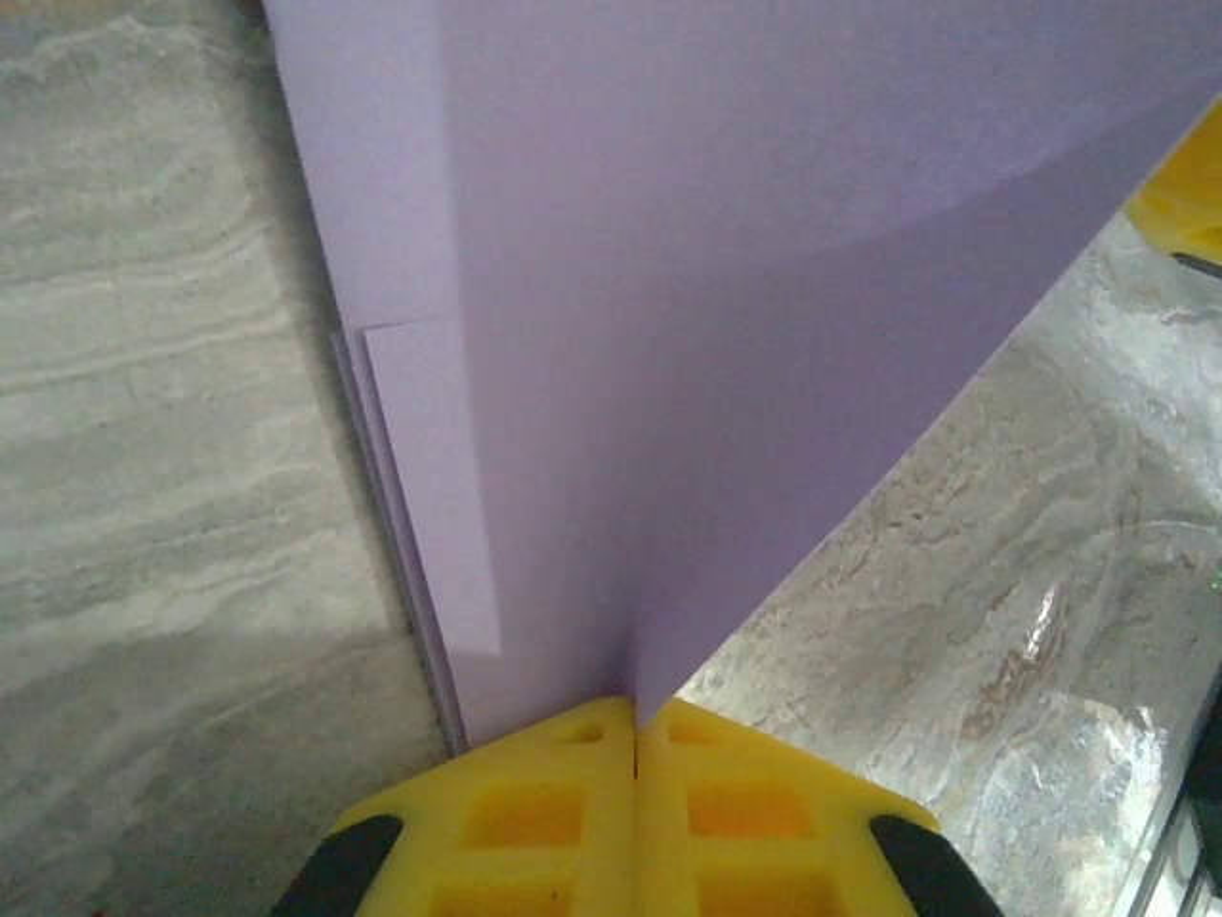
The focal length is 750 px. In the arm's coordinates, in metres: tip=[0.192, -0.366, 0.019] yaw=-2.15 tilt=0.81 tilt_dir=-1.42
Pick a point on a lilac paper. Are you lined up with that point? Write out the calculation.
Lilac paper: at (711, 243)
Where the gripper would land if lowered straight down: (612, 734)
Offset right in the picture ≈ 0.017 m
Offset up in the picture ≈ 0.067 m
Picture right, in the arm's axes = (cos(yaw), sin(yaw)) = (cos(-2.15), sin(-2.15)) = (-0.547, -0.837)
Picture up, in the arm's axes = (-sin(yaw), cos(yaw)) = (0.837, -0.547)
Move = offset right × picture right + offset up × picture up = 0.017 × (-0.547, -0.837) + 0.067 × (0.837, -0.547) = (0.047, -0.051) m
Target = tip + move = (0.192, -0.366) + (0.047, -0.051) = (0.239, -0.417) m
Length of the move = √(0.047² + (-0.051)²) = 0.069 m
Lined up (within 0.02 m)? 0.069 ≥ 0.02, so no
